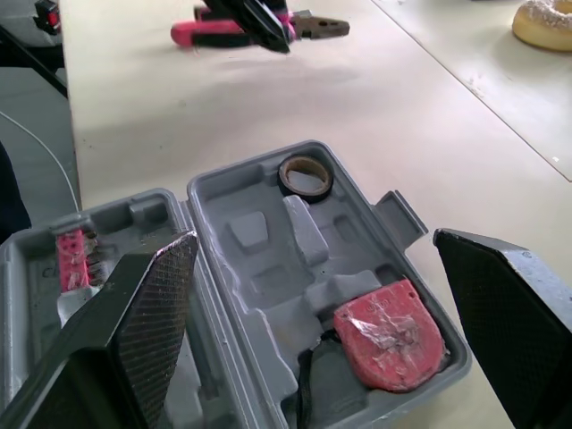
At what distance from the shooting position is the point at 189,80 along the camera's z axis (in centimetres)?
36.4

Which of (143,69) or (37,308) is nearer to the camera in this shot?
(37,308)

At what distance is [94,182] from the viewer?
28.9cm

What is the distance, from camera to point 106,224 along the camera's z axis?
25.2 centimetres

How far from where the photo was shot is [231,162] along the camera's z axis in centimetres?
30.3

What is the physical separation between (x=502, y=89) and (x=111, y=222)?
1.306 feet

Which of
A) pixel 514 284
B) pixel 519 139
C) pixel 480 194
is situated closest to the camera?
pixel 514 284

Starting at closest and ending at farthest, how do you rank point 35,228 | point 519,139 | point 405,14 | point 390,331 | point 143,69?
1. point 390,331
2. point 35,228
3. point 519,139
4. point 143,69
5. point 405,14

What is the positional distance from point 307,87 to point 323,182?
0.429ft

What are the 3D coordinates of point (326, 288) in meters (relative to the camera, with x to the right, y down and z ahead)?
(0.025, 0.046, 0.227)

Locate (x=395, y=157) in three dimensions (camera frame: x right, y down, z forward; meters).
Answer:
(0.095, -0.052, 0.307)

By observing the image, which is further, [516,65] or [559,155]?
[516,65]

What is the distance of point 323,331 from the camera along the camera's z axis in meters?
0.22

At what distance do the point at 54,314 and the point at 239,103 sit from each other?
0.774ft

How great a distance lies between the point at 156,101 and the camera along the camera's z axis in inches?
13.63

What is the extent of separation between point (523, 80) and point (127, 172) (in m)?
0.41

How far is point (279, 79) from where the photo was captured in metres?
0.36

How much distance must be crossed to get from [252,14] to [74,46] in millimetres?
242

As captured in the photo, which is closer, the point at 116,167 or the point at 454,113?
the point at 116,167

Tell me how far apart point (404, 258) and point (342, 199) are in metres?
0.07

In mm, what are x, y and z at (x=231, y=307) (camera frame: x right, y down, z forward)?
(-34, 55, 212)

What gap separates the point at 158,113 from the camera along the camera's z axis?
337mm

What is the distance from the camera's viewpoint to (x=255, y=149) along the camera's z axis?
311 mm
